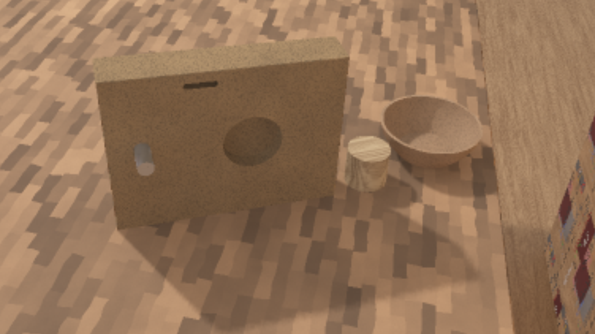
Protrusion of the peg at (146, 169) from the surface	0.9in
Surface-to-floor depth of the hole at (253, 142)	0.5in
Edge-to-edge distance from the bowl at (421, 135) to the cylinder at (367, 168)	0.4in
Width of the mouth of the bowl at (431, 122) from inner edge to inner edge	3.3in
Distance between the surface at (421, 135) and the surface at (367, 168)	4.0in
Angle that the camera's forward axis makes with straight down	51°
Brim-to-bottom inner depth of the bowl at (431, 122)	1.1in
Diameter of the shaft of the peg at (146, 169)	0.4in
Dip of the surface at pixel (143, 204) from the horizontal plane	90°
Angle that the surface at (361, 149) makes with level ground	1°
